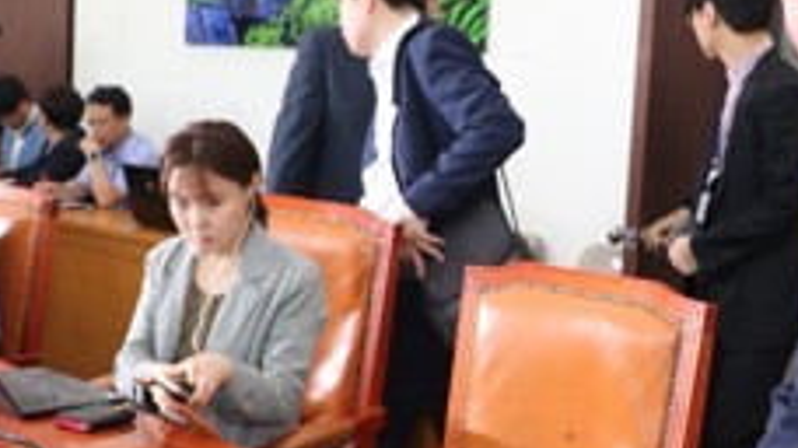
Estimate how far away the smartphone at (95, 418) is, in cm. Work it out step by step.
Edges: (58, 425), (135, 409)
Physical size parallel to the image plane: about 12.0 cm
Apparent size = sqrt((135 - 58)^2 + (425 - 409)^2) = 79 px
Focal length: about 1320 px
Distance = focal length * physical size / apparent size = 1320 * 12.0 / 79 = 200.5 cm
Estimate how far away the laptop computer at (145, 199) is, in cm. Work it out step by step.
Edges: (137, 165), (153, 229)
Physical size parallel to the image plane: about 22.7 cm
Apparent size = sqrt((153 - 137)^2 + (229 - 165)^2) = 66 px
Distance = focal length * physical size / apparent size = 1320 * 22.7 / 66 = 454.0 cm
